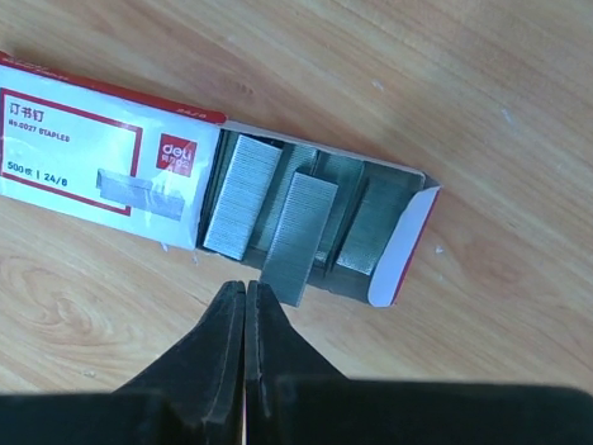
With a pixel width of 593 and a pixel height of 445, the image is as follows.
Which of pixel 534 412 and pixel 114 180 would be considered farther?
pixel 114 180

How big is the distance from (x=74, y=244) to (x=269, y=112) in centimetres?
7.9

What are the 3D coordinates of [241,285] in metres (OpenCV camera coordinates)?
(-0.014, 0.016, 0.135)

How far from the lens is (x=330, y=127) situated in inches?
5.85

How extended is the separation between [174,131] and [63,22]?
4.5 centimetres

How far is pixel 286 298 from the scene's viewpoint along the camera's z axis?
0.15 metres

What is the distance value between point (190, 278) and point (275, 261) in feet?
0.12

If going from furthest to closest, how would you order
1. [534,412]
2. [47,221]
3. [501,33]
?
[47,221] → [501,33] → [534,412]

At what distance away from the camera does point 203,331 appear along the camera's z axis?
4.02 inches

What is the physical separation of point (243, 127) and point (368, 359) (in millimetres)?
84

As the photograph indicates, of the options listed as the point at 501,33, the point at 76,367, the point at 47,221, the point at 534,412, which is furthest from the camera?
the point at 76,367

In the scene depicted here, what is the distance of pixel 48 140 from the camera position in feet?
0.48

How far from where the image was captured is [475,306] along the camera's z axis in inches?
6.50

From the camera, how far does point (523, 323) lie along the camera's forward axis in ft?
0.54

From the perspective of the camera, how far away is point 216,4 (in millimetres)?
139

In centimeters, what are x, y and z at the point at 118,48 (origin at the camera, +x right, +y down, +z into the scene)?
(-4.9, -4.8, 14.6)

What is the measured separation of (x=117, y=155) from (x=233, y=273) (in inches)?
2.03

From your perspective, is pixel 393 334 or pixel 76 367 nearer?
pixel 393 334

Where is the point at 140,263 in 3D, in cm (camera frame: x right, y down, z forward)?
(-5.1, 1.3, 17.3)

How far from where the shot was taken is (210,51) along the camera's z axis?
14.4 cm

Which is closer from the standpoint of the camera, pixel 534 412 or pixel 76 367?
pixel 534 412

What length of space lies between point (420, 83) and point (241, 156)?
1.94 inches

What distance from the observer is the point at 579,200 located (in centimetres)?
14.9
